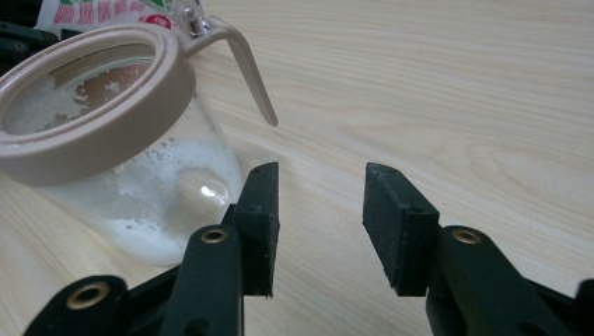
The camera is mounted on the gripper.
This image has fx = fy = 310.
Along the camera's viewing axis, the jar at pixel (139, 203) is 11.7 cm out.
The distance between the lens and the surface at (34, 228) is 19.3 cm.
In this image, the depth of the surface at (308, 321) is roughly 13.2 cm.
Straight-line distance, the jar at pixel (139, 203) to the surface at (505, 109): 20.9 cm.
